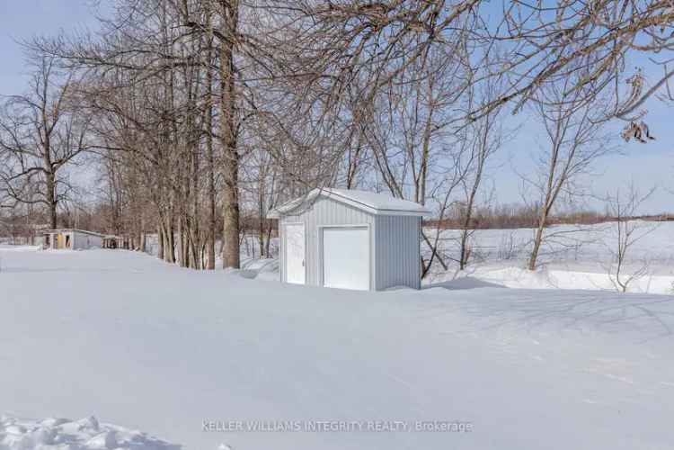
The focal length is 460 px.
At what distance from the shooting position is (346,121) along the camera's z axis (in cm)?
417

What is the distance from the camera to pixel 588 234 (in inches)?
685

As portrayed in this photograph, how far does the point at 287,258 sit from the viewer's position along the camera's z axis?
1220cm

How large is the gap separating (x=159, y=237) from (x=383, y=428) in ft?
69.7

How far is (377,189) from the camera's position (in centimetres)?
1806

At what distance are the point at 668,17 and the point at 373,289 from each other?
8358mm

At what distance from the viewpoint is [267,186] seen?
9727 millimetres

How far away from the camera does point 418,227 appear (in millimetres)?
11562

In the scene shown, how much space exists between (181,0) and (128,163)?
331 inches

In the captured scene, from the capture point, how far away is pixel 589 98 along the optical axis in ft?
10.9

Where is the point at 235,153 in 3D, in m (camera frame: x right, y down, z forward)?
(-2.44, -1.71, 11.09)

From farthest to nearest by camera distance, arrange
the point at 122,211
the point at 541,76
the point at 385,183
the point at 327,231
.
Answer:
the point at 122,211 → the point at 385,183 → the point at 327,231 → the point at 541,76

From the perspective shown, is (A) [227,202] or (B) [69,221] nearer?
(A) [227,202]

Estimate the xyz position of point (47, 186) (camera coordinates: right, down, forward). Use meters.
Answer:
(-16.64, -2.19, 26.64)

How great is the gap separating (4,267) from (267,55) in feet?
38.8

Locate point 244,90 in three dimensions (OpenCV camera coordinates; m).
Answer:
(-1.16, -1.69, 5.82)

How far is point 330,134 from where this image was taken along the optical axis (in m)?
4.16

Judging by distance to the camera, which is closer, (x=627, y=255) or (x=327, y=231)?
(x=327, y=231)

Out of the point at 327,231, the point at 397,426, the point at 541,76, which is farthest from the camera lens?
the point at 327,231

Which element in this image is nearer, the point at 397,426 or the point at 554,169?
the point at 397,426

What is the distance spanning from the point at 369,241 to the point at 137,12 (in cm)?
670

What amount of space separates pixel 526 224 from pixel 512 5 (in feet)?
58.4

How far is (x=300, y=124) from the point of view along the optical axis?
4133mm
